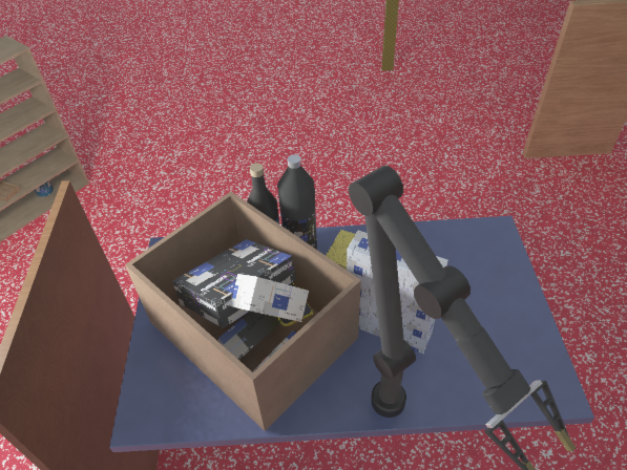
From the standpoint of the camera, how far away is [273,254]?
1.228 meters

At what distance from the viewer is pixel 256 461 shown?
1965 millimetres

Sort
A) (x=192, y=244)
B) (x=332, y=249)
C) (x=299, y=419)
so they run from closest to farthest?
1. (x=299, y=419)
2. (x=192, y=244)
3. (x=332, y=249)

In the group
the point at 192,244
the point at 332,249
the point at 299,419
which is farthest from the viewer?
the point at 332,249

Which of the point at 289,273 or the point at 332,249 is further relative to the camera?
the point at 332,249

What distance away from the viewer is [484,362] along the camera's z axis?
30.47 inches

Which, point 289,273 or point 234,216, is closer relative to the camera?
point 289,273

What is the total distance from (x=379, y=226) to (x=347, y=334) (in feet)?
1.503

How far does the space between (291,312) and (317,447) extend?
107.3 centimetres

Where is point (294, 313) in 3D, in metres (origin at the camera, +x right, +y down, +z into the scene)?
(-0.038, 0.156, 1.113)

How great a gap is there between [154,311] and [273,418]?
35.1 cm

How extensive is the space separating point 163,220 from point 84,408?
1.498 m

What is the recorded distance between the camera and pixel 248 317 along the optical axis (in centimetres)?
120.7

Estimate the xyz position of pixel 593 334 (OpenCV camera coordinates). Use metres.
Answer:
(1.135, 0.402, 2.267)

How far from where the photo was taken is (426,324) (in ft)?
3.855

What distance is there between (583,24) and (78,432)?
2495mm

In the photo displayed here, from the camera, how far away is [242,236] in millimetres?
1401

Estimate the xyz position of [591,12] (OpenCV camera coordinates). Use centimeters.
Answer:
(119.4, -95.7, 240.4)

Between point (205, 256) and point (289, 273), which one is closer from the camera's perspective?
point (289, 273)

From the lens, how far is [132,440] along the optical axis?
114.6 cm

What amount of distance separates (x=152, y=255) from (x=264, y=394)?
0.398 m

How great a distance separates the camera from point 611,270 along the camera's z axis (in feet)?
8.145

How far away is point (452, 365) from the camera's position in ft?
4.062
